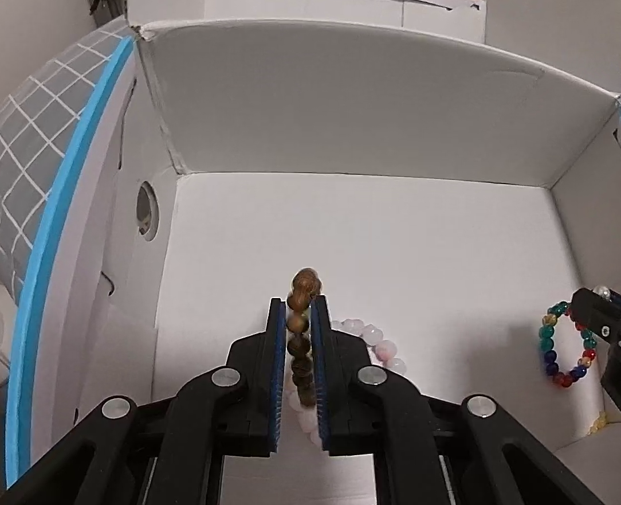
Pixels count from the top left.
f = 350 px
So how far away from us is point column 357, row 433 in this picture? No need to be exact.
7 centimetres
Tell me the distance from the camera to point column 566, row 416. No need to be exact.
18 centimetres
What depth would a depth sensor at the camera report for point column 187, row 220? No need to be exact.
22 centimetres
camera to the white cardboard box at column 356, row 126 distance pls
No need to be exact.
21 centimetres
Looking at this photo, what's the depth of point column 511, row 207? No need to be exact.
26 centimetres
Is the gap between the camera and point column 544, row 140 smaller than 52 centimetres? Return a boolean.
true
Could you estimate how far point column 312, row 284 is from the camera? No need to be exact.
13 centimetres
